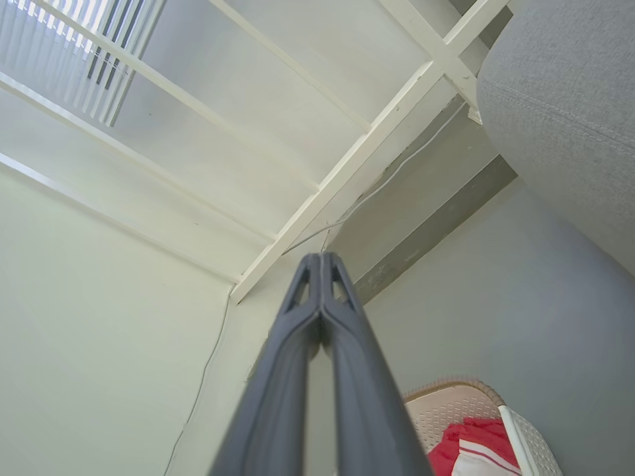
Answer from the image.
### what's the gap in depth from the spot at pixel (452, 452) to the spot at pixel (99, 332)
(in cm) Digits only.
40.6

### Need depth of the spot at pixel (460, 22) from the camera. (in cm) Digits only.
63.0

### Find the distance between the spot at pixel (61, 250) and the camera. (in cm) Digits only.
80.3

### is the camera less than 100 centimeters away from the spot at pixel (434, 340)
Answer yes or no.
Yes

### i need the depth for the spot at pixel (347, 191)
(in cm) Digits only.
103.2

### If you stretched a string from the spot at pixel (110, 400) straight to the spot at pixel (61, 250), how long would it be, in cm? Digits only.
41.7

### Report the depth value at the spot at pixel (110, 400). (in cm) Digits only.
83.0

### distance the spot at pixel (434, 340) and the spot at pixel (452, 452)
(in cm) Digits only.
22.2

